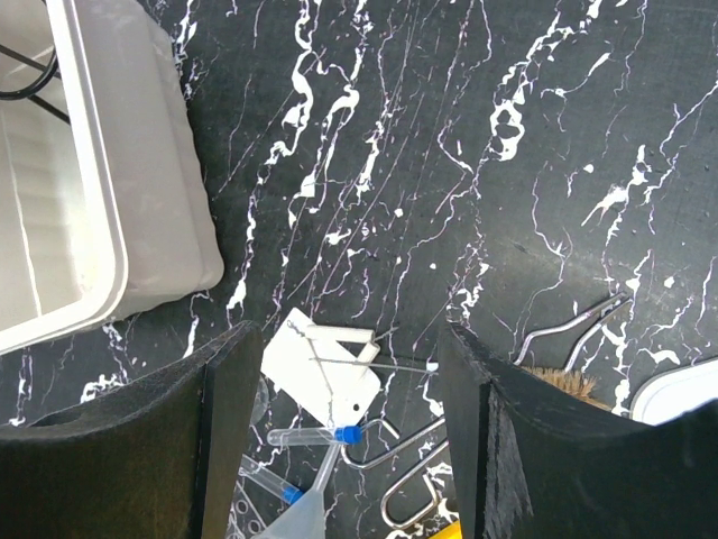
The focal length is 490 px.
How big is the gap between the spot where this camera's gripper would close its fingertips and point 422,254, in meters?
0.222

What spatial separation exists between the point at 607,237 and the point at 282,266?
0.245 meters

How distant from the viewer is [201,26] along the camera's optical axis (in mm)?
442

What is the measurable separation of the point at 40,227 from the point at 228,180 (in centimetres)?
19.4

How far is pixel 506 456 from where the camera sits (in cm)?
7.5

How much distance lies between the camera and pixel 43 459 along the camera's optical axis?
1.99 inches

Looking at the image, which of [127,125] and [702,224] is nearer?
[702,224]

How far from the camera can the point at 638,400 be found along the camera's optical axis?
0.989 feet

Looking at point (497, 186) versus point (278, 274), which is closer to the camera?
point (497, 186)

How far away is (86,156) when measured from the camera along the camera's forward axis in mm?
287

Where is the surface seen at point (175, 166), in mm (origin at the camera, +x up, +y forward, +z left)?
(79, 377, 141)

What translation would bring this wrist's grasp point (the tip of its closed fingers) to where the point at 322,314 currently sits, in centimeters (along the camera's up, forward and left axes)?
(-1.7, 24.0, 2.5)

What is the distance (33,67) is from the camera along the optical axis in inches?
16.81

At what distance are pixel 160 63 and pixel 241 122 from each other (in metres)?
0.079

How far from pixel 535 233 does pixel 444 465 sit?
0.589 ft

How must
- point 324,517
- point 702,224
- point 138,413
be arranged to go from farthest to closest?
point 324,517, point 702,224, point 138,413

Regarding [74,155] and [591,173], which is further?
[74,155]

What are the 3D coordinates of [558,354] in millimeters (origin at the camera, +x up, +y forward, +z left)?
(-58, 328, -136)

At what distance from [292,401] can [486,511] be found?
1.058 ft

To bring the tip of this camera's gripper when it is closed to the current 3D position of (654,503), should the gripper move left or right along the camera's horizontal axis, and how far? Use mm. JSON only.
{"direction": "right", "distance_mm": 30}

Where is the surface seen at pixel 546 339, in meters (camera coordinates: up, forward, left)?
(-0.048, 0.330, -0.130)

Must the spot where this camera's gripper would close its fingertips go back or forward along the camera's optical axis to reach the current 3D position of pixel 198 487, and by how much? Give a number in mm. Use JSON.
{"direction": "back", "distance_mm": 55}

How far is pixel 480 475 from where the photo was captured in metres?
0.092

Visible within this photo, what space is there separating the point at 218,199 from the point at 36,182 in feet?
0.631

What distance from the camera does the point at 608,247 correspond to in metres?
0.319

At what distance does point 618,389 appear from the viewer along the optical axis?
0.313m

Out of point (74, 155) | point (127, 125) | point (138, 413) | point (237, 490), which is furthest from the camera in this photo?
point (74, 155)
